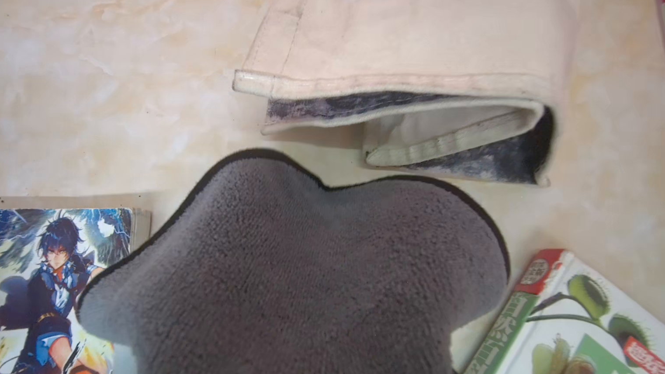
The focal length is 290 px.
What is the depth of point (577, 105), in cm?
27.0
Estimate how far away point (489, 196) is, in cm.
25.2
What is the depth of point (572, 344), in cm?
20.6
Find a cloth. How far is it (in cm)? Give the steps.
Pixel: (424, 43)
Edges: (258, 30), (567, 68)
Size in the image = √((567 - 258)² + (68 - 30)²) = 311 px
Physical size ≈ 18.7 cm
Distance from the camera = focal length · physical size / size in the image = 290 · 18.7 / 311 = 17.4 cm
